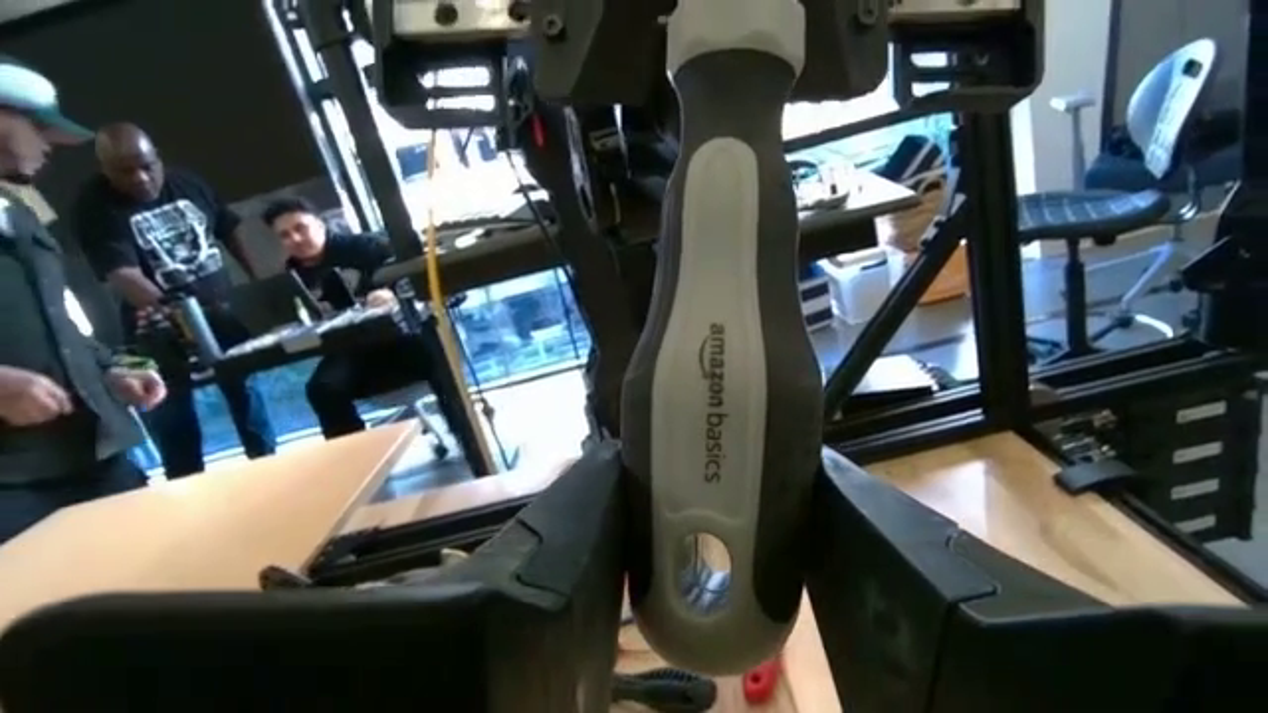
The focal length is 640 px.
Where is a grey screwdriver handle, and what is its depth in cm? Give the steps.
Location: (724, 387)
Endpoints: (642, 337), (807, 337)
Size in the image = 807 - 642 = 165 px
True size ≈ 2.4 cm
Depth = focal length × true size / size in the image = 640 × 2.4 / 165 = 9.3 cm
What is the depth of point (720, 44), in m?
0.100
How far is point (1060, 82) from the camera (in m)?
2.547
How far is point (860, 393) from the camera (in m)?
0.746
